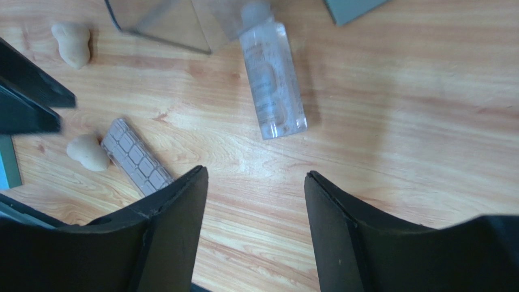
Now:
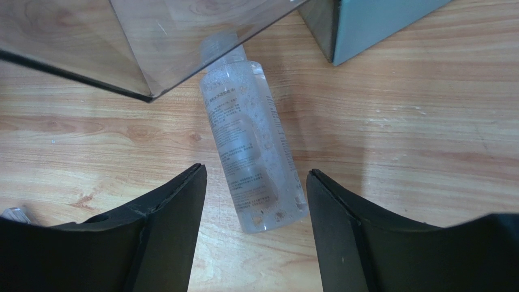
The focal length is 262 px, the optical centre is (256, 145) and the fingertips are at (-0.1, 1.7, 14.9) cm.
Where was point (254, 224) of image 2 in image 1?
[269, 133]
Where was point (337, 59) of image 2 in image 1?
[338, 20]
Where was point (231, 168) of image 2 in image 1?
[257, 97]
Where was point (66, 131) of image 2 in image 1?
[148, 67]
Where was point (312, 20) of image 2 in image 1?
out of view
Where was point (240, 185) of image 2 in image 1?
[262, 109]
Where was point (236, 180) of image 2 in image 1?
[260, 105]
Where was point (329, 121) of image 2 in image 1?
[331, 68]
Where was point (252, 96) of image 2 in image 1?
[274, 49]
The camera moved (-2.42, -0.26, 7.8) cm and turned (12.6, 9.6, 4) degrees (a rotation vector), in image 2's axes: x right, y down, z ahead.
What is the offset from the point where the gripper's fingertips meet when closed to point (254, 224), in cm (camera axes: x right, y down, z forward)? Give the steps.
Same point in image 1: (269, 133)
Lens distortion: small
Corrected for the turn = (269, 133) rotated by (-12.6, -9.6, -4) degrees = (226, 192)
Parallax in y = 192 - 224 = -32 px
Pixels from centre = 192 - 145 = 47 px
Depth = (focal length * move down - pixels from centre * move ahead) / parallax = (262 * (-0.26) - 47 * 7.8) / (-32) = (-68.12 - 366.6) / (-32) = -434.72 / (-32) = 13.6 cm
Right of the camera = (x - centre x) * depth / focal length = (254 - 256) * 13.6 / 262 = -0.1 cm
Down from the camera = (y - centre y) * depth / focal length = (224 - 145) * 13.6 / 262 = 4.1 cm
Offset = (right, down, depth) - fingertips = (-0.1, 4.1, 13.6) - (-0.1, 1.7, 14.9) = (0.0, 2.4, -1.3) cm
Would the fingertips close on that exact spot? maybe
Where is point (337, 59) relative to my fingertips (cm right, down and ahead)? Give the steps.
Same point in image 1: (338, 20)
Lens distortion: small
Corrected for the turn = (338, 20) rotated by (-12.6, -9.6, -4) degrees = (281, 85)
Parallax in x = 281 - 337 = -56 px
Pixels from centre = 281 - 256 = 25 px
Depth = (focal length * move right - pixels from centre * move ahead) / parallax = (262 * (-2.42) - 25 * 7.8) / (-56) = (-634.04 - 195) / (-56) = -829.04 / (-56) = 14.8 cm
Right of the camera = (x - centre x) * depth / focal length = (337 - 256) * 14.8 / 262 = 4.6 cm
Down from the camera = (y - centre y) * depth / focal length = (59 - 145) * 14.8 / 262 = -4.9 cm
Offset = (right, down, depth) - fingertips = (4.6, -4.9, 14.8) - (-0.1, 1.7, 14.9) = (4.7, -6.6, -0.1) cm
Would the fingertips close on that exact spot? no
